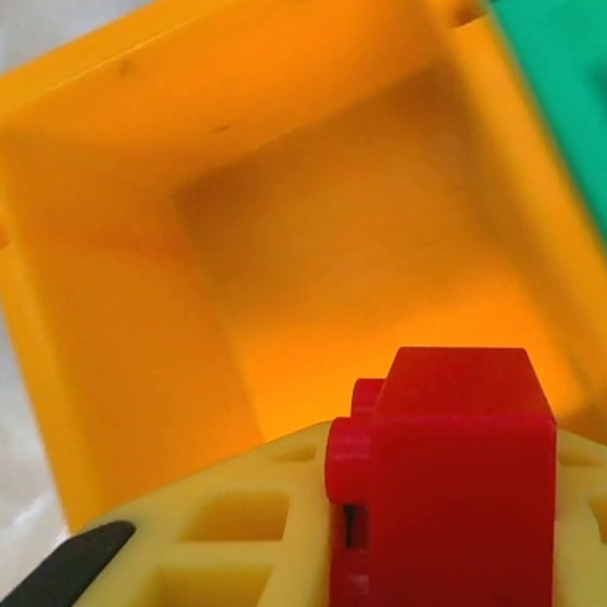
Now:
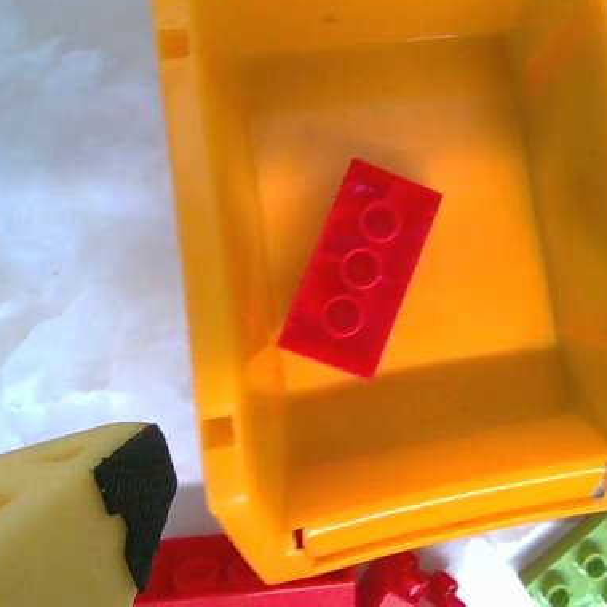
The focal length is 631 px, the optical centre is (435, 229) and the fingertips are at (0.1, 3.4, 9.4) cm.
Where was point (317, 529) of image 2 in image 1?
out of view
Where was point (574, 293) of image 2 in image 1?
[574, 347]
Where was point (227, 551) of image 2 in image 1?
out of view
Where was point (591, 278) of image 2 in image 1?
[573, 334]
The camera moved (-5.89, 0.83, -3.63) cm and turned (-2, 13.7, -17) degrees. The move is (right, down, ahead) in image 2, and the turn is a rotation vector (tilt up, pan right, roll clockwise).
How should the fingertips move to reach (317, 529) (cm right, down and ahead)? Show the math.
Match in image 1: out of view, so can't triangulate
Depth by eye ≈ 16.8 cm
Right of the camera = (x − centre x) × depth / focal length = (317 − 435) × 16.8 / 631 = -3.1 cm
Down from the camera = (y − centre y) × depth / focal length = (529 − 229) × 16.8 / 631 = 8.0 cm
From the fingertips = (right, down, depth) − fingertips = (-3.1, 8.0, 16.8) − (0.1, 3.4, 9.4) = (-3.2, 4.6, 7.4) cm
Is that point where the fingertips would close? no
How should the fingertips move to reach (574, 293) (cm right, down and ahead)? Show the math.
Match in image 1: (574, 347)
Lens distortion: small
With the camera's turn undone = (574, 347) rotated by (2, -13.7, 17) degrees = (387, 335)
Shift in x = 387 − 574 = -187 px
Pixels from centre = 387 − 435 = -48 px
Depth = (focal length × move right − pixels from centre × move ahead) / shift = (631 × (-5.89) − (-48) × (-3.63)) / (-187) = (-3716.59 − 174.24) / (-187) = -3890.83 / (-187) = 20.8 cm
Right of the camera = (x − centre x) × depth / focal length = (574 − 435) × 20.8 / 631 = 4.6 cm
Down from the camera = (y − centre y) × depth / focal length = (293 − 229) × 20.8 / 631 = 2.1 cm
From the fingertips = (right, down, depth) − fingertips = (4.6, 2.1, 20.8) − (0.1, 3.4, 9.4) = (4.5, -1.3, 11.4) cm
Is that point where the fingertips would close? no
